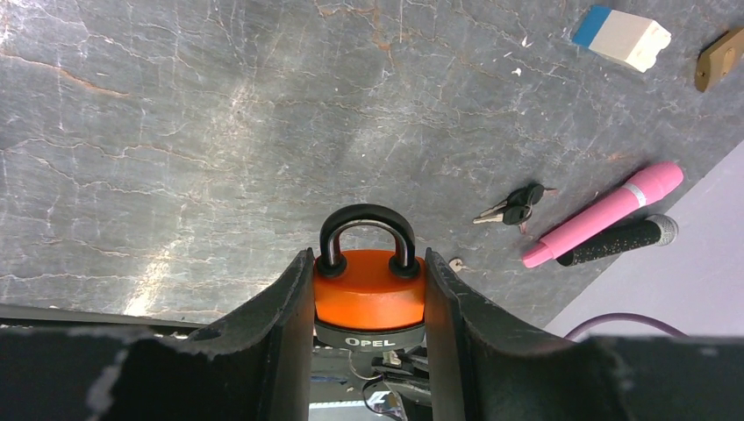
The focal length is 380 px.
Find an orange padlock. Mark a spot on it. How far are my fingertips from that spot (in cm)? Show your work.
Where the fingertips would meet: pixel (372, 259), depth ≈ 14.9 cm
Orange padlock: pixel (368, 281), depth ≈ 14.3 cm
Ahead = object depth − fingertip depth = 14.3 − 14.9 = -0.6 cm
Right of the fingertips ≈ -0.2 cm
Down from the fingertips ≈ 0.8 cm
Distance = √(ahead² + right² + down²) = √((-0.6)² + (-0.2)² + 0.8²) = 1.0 cm
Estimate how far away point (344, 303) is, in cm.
14.2
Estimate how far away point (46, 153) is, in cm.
22.4
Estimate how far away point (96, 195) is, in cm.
25.0
